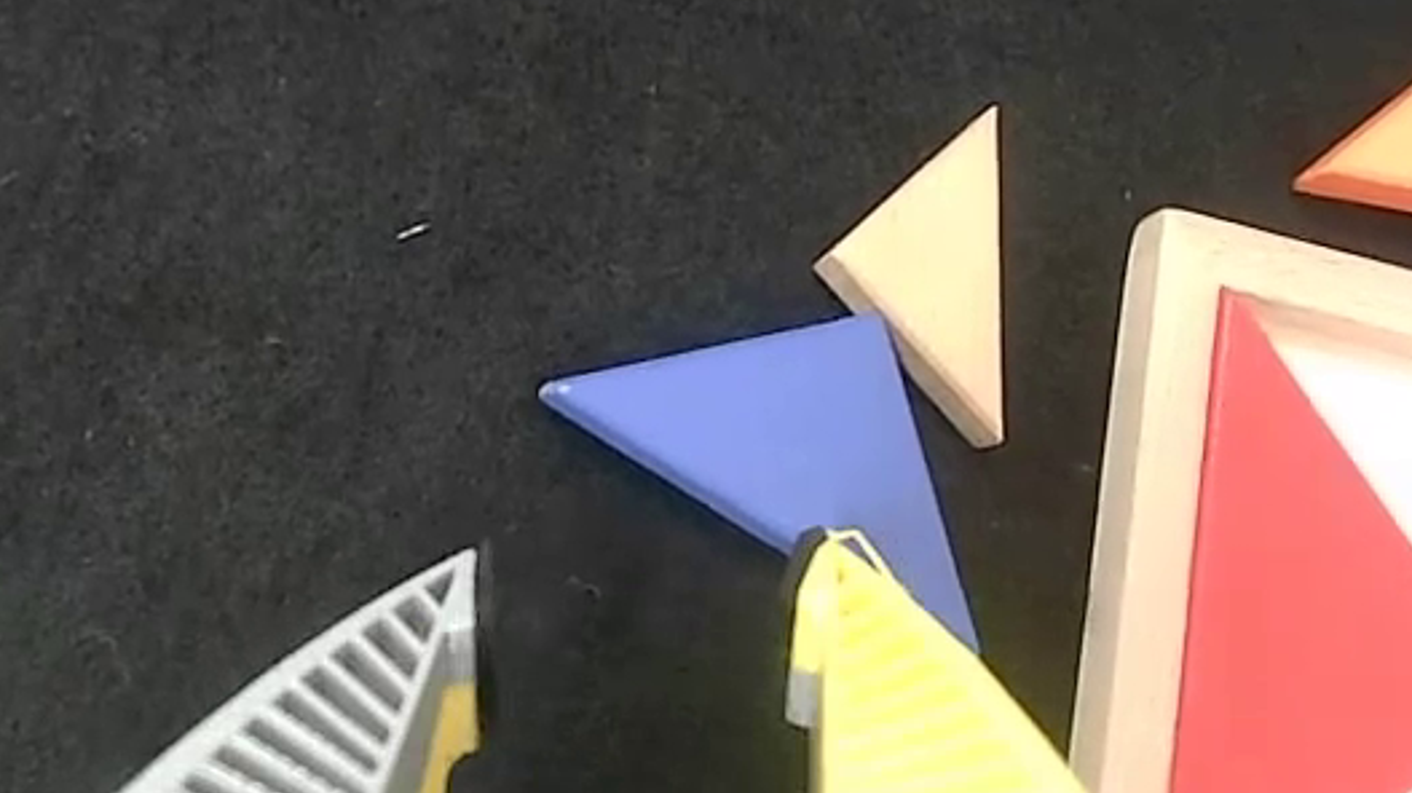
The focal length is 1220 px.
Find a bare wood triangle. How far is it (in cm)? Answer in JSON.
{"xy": [933, 277], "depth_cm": 16.8}
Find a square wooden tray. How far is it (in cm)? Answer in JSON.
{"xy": [1132, 499], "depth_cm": 16.9}
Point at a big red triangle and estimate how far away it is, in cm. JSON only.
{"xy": [1303, 606], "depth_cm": 16.6}
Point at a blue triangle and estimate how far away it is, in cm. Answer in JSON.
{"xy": [781, 435], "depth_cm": 16.0}
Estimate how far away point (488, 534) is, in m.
0.16
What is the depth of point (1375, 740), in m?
0.16
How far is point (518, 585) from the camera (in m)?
0.16
